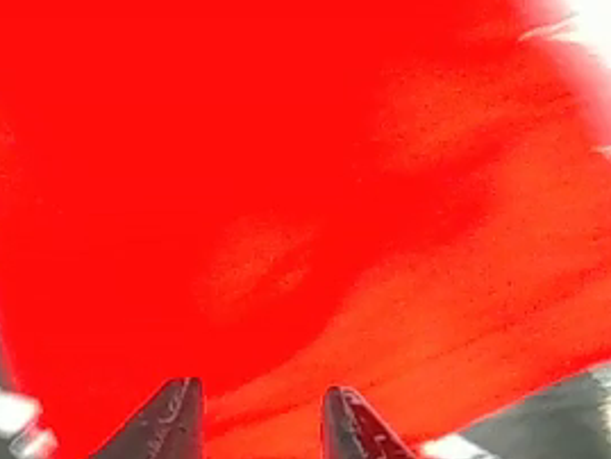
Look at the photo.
So how far is the point at (164, 32) from the red cloth @ (271, 128) (cm)? Digits only.
Answer:
4.1
please estimate depth for the point at (164, 32)
Report lengths in cm. Digits only.
Answer:
25.6
How far from the point at (42, 101) is the point at (7, 114) (cm)? Digits only.
Answer:
1.2
